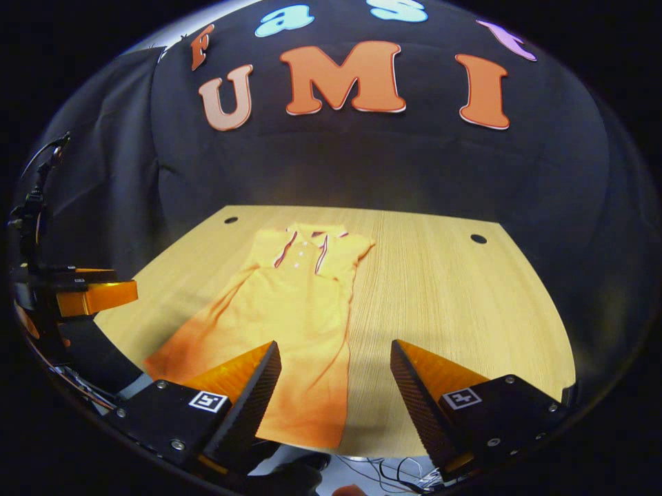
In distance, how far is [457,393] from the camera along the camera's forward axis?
2.40 inches

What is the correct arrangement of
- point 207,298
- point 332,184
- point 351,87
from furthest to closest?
1. point 332,184
2. point 351,87
3. point 207,298

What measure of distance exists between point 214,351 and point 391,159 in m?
0.68

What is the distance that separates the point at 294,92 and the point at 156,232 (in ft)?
2.89

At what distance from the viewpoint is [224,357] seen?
0.839ft

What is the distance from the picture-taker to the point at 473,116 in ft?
1.35

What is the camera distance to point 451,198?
62.2 cm

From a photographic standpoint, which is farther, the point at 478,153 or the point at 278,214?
the point at 278,214

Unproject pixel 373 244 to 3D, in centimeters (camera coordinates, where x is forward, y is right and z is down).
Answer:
(53.1, 10.3, -0.9)

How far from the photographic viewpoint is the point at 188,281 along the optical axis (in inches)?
17.07

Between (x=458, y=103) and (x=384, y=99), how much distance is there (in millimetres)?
210

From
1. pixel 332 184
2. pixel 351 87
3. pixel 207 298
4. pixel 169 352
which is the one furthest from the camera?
pixel 332 184

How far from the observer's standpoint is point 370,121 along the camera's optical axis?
0.53 metres

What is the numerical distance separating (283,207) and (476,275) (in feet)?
2.29

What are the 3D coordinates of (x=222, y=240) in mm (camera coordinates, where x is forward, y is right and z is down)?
(609, -325, -29)

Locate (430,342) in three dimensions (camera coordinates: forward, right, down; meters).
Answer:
(0.273, 0.146, 0.156)

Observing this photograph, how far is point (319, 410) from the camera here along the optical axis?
193 millimetres

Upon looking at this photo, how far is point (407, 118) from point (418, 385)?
25.61 inches

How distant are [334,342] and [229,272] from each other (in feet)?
1.00

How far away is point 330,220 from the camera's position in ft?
2.23

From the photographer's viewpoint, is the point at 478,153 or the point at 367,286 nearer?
the point at 367,286

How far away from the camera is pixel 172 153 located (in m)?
0.66

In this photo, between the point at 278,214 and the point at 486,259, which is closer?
the point at 486,259
